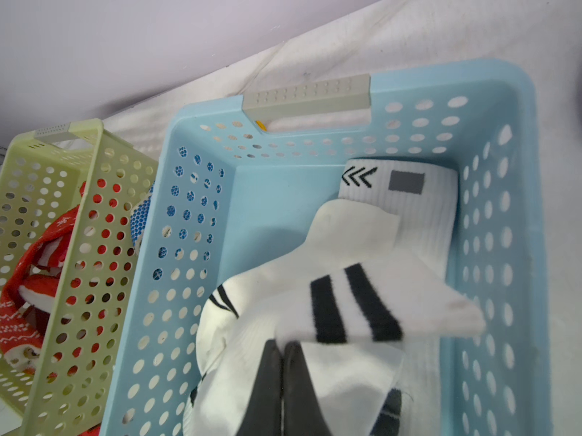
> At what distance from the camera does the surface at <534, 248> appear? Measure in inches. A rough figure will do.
It's about 4 in away.
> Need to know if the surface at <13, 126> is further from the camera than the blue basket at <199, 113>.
Yes.
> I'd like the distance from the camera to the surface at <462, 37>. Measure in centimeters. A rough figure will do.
Estimated at 20 cm.
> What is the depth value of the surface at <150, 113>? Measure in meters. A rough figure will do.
I'd estimate 0.33 m.
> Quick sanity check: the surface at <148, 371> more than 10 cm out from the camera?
Yes.
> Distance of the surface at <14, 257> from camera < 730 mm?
Yes.
